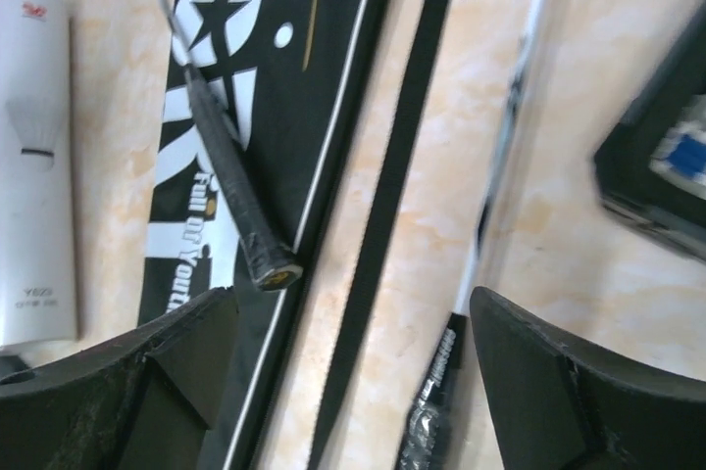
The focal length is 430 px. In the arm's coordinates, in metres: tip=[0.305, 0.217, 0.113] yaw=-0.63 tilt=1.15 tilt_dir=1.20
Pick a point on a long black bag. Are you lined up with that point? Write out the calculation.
Long black bag: pixel (282, 53)
Spot straight below the gripper: (445, 308)
Error right in the image ≈ -0.107 m
Error up in the image ≈ 0.184 m
Image right, in the arm's axes = (cos(yaw), sin(yaw)) = (cos(-0.63), sin(-0.63)) = (0.808, -0.589)
Image up, in the arm's axes = (-sin(yaw), cos(yaw)) = (0.589, 0.808)
Move = error right × image right + error up × image up = -0.107 × (0.808, -0.589) + 0.184 × (0.589, 0.808) = (0.022, 0.212) m
Target = tip + move = (0.305, 0.217) + (0.022, 0.212) = (0.327, 0.429) m
Length of the move = √(0.022² + 0.212²) = 0.213 m
Lined up (within 0.02 m)? 0.213 ≥ 0.02, so no
